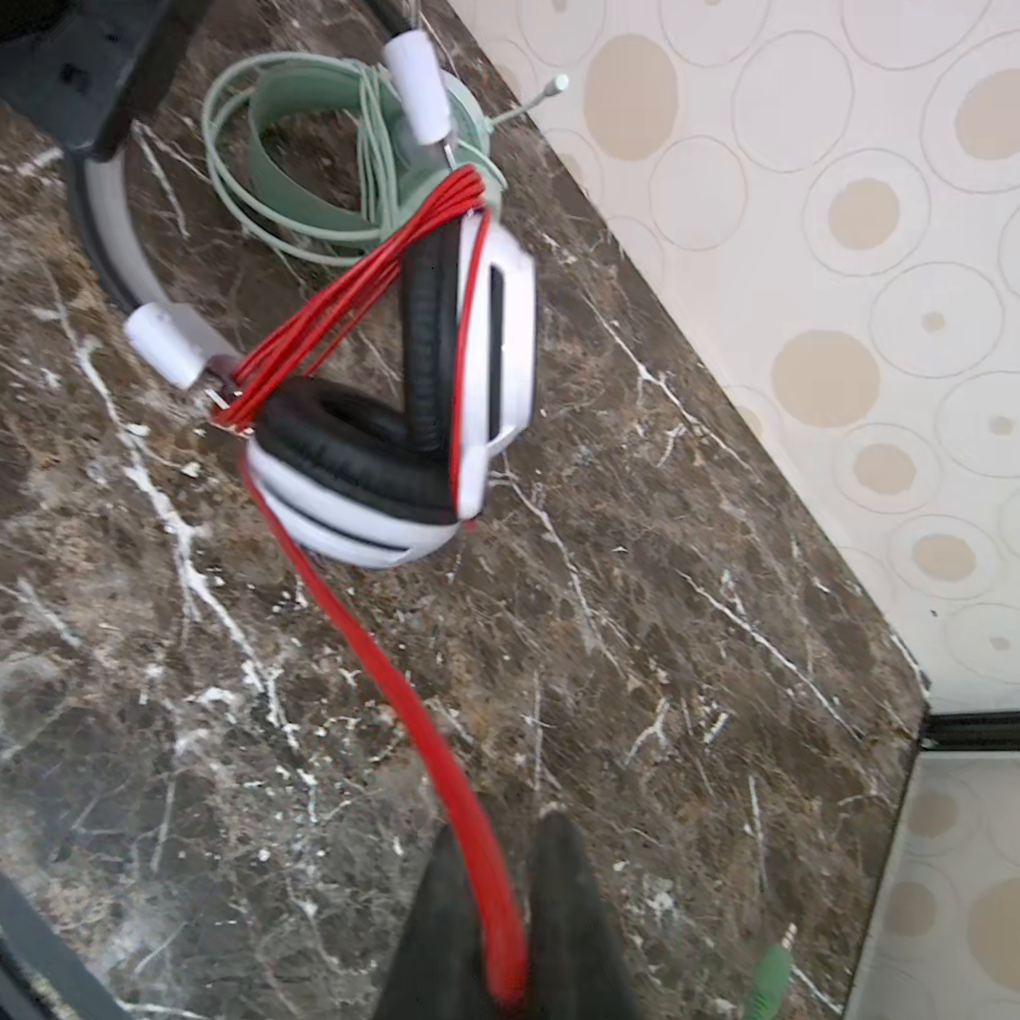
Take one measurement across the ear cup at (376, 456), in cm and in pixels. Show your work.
Real span ≈ 8.3 cm
Edges: (267, 401), (450, 493)
Span in pixels = √((450 - 267)² + (493 - 401)²) = 205 px
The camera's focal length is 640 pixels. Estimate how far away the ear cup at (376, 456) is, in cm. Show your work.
Distance from the camera = focal length × real span / span in pixels = 640 × 8.3 / 205 = 25.9 cm
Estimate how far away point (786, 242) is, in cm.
62.5
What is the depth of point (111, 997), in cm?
32.4
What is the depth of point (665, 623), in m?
0.587
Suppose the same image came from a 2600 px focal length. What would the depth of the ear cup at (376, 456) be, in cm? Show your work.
Distance from the camera = focal length × real span / span in pixels = 2600 × 8.3 / 205 = 105.3 cm
